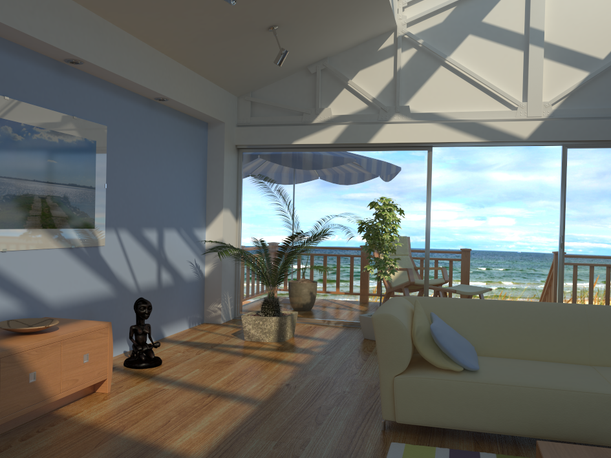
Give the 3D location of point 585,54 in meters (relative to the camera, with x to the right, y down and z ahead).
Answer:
(2.78, -1.74, 5.69)

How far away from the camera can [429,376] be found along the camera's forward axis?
300 cm

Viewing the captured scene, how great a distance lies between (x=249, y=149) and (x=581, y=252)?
3691 millimetres

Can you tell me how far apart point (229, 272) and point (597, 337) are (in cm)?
403

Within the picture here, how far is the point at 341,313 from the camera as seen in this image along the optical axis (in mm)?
6360

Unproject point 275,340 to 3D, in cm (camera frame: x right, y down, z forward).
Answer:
(-28, 105, 538)

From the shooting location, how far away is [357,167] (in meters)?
6.31

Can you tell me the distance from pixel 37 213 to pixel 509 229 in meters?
10.3

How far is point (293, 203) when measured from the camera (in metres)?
6.50

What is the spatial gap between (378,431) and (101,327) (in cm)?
182

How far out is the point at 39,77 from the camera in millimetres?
3780

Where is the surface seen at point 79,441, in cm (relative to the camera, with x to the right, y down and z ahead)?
(-114, 107, 288)

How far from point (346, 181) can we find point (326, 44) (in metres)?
1.47

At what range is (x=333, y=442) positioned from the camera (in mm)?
2943

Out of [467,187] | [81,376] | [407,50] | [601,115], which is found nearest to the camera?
[81,376]

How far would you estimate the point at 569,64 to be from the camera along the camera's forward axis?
18.8ft

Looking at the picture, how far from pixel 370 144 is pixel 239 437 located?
3915 millimetres

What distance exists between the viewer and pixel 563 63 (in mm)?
5745

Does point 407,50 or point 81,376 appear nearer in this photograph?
point 81,376

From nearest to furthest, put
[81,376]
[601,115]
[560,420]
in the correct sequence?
1. [560,420]
2. [81,376]
3. [601,115]

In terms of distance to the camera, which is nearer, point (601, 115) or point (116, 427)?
point (116, 427)

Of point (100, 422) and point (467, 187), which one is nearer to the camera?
point (100, 422)

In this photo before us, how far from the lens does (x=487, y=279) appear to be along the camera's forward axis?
12.2 metres
